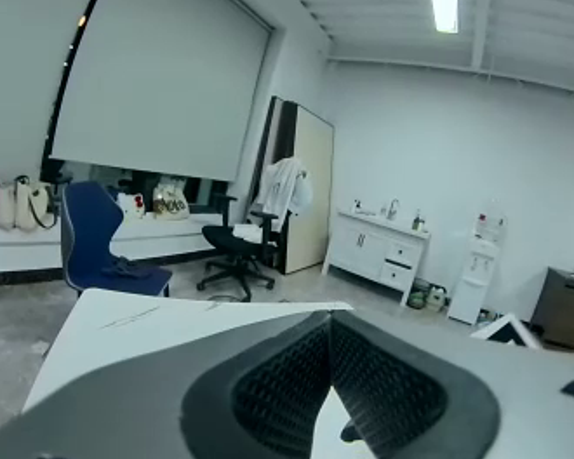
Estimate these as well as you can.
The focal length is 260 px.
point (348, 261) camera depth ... 3.1 metres
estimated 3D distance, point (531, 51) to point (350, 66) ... 2.4 metres
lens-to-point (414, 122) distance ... 2.9 metres
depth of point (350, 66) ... 3.3 metres
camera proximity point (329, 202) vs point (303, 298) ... point (303, 298)
